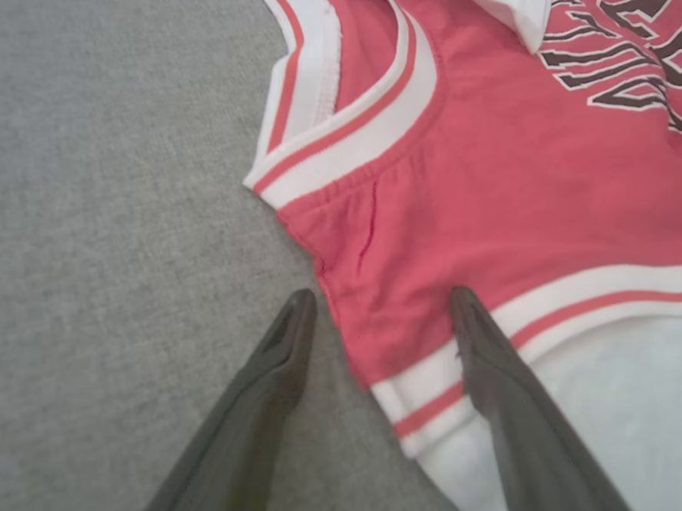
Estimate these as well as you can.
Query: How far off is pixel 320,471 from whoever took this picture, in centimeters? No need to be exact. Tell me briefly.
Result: The z-distance from the camera to pixel 320,471 is 8 centimeters.
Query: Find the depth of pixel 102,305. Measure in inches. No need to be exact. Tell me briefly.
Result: The distance from the camera to pixel 102,305 is 4 inches.
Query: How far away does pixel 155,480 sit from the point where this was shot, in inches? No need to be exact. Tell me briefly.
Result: Seen from the camera, pixel 155,480 lies at a depth of 3 inches.
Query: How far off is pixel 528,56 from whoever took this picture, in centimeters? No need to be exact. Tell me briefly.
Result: The camera sees pixel 528,56 at a depth of 16 centimeters.
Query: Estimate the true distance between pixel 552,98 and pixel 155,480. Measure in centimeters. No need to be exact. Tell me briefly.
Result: A straight line from pixel 552,98 to pixel 155,480 would be 18 centimeters long.
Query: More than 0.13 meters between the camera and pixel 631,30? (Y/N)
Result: Y
